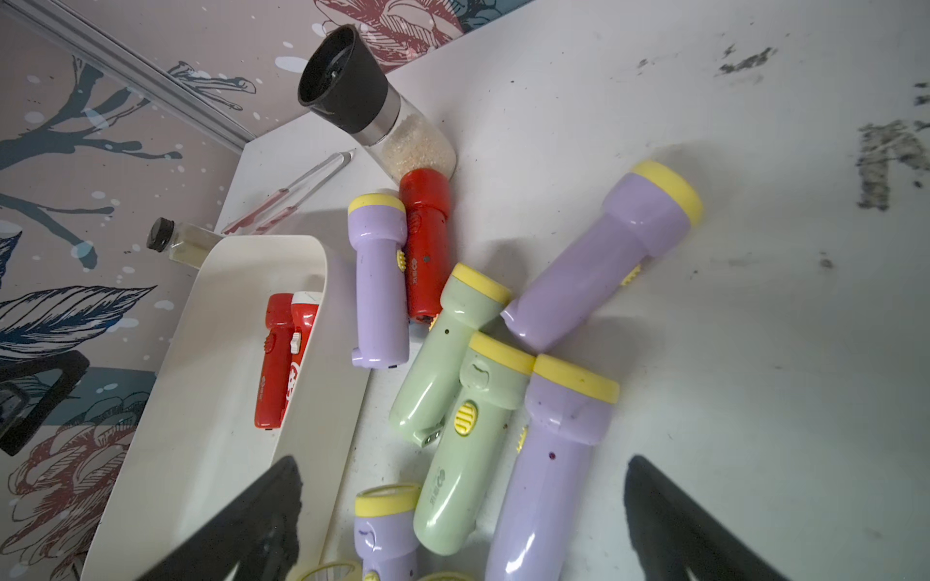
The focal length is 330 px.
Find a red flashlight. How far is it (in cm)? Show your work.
Location: (424, 184)
Edge pixels: (406, 247), (448, 244)
Apparent span = sqrt((448 - 406)^2 + (247 - 244)^2) = 42 px
True span ≈ 3.5 cm
Distance = focal length * true span / apparent span = 330 * 3.5 / 42 = 27.5 cm
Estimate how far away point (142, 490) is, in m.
0.349
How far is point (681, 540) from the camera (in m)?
0.072
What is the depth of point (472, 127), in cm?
32.1
